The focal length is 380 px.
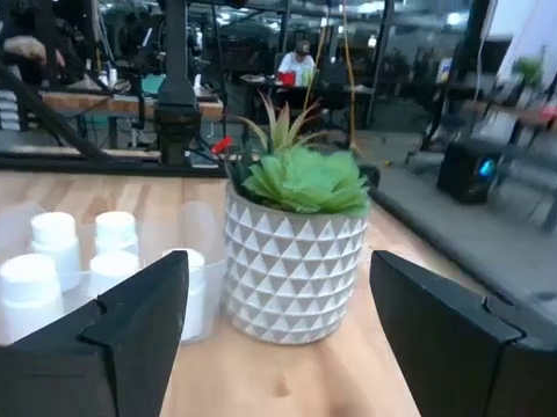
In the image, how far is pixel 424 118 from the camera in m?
4.494

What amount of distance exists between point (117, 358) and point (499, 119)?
4229 mm

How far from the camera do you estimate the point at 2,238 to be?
442 mm

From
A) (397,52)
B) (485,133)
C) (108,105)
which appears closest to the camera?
(108,105)

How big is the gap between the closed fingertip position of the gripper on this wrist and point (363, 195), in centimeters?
21.6

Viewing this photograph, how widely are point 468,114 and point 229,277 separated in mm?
3971

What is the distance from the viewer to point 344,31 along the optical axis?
408.1cm

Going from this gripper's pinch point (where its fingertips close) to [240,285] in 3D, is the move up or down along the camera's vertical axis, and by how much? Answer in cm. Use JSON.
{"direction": "down", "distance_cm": 5.0}

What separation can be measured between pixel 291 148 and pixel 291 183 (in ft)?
0.181

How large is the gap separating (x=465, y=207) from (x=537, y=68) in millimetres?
1244

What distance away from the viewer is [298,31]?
397.9 cm

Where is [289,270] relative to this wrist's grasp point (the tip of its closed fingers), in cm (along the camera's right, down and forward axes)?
(0.5, 3.3, 20.0)

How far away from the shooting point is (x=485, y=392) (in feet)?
0.214

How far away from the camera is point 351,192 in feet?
0.991

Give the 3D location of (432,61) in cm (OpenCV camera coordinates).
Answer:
(170.5, -163.6, 428.9)

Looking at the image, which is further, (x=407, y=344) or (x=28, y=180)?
(x=28, y=180)

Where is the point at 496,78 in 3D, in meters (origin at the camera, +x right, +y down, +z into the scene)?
(2.018, -1.216, 3.615)

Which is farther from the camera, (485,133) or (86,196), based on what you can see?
(485,133)

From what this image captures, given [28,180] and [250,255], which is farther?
[28,180]

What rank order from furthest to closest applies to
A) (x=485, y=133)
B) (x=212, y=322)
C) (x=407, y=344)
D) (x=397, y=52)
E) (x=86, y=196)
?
1. (x=397, y=52)
2. (x=485, y=133)
3. (x=86, y=196)
4. (x=212, y=322)
5. (x=407, y=344)

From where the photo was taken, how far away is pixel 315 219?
292 millimetres

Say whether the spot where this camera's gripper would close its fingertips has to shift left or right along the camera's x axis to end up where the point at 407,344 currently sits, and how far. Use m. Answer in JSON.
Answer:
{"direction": "right", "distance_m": 0.027}

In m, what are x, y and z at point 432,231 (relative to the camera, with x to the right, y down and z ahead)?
(0.230, 0.034, 0.582)

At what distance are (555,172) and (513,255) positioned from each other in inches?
31.74

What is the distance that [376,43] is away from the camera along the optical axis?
4176 millimetres

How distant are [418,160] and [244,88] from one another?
2102 mm

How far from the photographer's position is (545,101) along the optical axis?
11.177 ft
